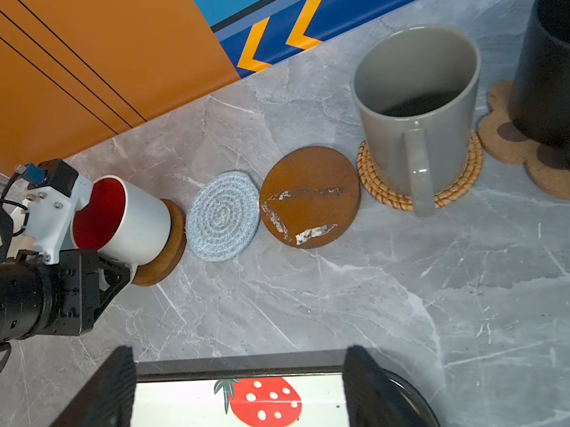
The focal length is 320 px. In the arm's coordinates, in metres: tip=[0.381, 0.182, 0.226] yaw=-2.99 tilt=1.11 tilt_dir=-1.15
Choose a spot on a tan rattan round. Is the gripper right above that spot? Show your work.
Tan rattan round: pixel (459, 186)
Where the gripper would land: (370, 386)
Error right in the picture ≈ 0.106 m
Error up in the picture ≈ 0.138 m
Picture right, in the arm's axes = (cos(yaw), sin(yaw)) = (cos(-2.99), sin(-2.99)) = (-0.989, -0.151)
Picture up, in the arm's axes = (-sin(yaw), cos(yaw)) = (0.151, -0.989)
Move = error right × picture right + error up × picture up = 0.106 × (-0.989, -0.151) + 0.138 × (0.151, -0.989) = (-0.084, -0.152) m
Target = tip + move = (0.381, 0.182) + (-0.084, -0.152) = (0.297, 0.030) m
Distance to move = √((-0.084)² + (-0.152)²) = 0.174 m
Lined up (within 0.02 m)? 0.174 ≥ 0.02, so no
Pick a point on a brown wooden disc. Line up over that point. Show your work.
Brown wooden disc: pixel (169, 249)
Where the gripper would land: (370, 386)
Error right in the picture ≈ -0.204 m
Error up in the picture ≈ 0.139 m
Picture right, in the arm's axes = (cos(yaw), sin(yaw)) = (cos(-2.99), sin(-2.99)) = (-0.989, -0.151)
Picture up, in the arm's axes = (-sin(yaw), cos(yaw)) = (0.151, -0.989)
Move = error right × picture right + error up × picture up = -0.204 × (-0.989, -0.151) + 0.139 × (0.151, -0.989) = (0.223, -0.107) m
Target = tip + move = (0.381, 0.182) + (0.223, -0.107) = (0.604, 0.075) m
Distance to move = √(0.223² + (-0.107)²) = 0.247 m
Already lined up (within 0.02 m)? 0.247 ≥ 0.02, so no
